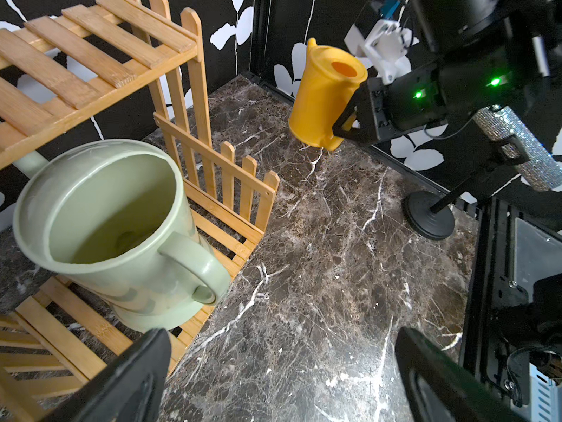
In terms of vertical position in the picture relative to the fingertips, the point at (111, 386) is further down.
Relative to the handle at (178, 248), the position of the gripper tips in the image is lower.
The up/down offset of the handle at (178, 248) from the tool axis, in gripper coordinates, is 2.1 cm down.
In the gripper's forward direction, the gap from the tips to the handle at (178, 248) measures 8.4 cm.
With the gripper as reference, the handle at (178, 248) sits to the left.
